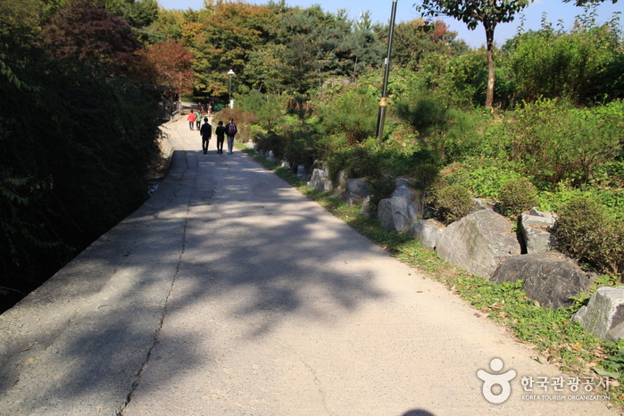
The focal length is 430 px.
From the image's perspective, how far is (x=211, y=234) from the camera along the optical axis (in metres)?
7.28

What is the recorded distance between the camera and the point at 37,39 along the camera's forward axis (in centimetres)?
696

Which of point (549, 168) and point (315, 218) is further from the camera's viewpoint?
point (315, 218)

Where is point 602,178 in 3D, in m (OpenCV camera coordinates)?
(4.22, -0.42, 6.20)

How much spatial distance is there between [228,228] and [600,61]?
9442mm

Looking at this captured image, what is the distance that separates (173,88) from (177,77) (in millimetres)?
2345

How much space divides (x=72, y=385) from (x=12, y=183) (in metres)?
2.32

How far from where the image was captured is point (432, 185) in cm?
761

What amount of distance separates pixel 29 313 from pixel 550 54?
37.3 feet

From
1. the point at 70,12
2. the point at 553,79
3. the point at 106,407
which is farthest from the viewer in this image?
the point at 70,12

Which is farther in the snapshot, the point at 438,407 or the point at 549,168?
the point at 549,168

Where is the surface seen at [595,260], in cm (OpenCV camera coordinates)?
(295, 54, 444)

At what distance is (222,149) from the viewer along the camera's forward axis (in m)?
23.8

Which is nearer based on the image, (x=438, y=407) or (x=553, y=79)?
(x=438, y=407)

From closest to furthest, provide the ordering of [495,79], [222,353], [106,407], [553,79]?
[106,407]
[222,353]
[553,79]
[495,79]

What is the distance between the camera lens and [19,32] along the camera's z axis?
21.2 ft

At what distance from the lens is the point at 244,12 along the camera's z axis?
52.2 meters

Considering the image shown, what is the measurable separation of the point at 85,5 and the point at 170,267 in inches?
1414

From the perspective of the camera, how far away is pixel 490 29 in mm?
11961

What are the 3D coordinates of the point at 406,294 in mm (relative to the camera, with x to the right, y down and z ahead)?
(1116, 1016, 5027)

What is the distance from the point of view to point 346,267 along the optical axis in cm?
589

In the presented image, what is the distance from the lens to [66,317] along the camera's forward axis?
3.98 metres

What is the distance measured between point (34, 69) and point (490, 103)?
36.1 feet
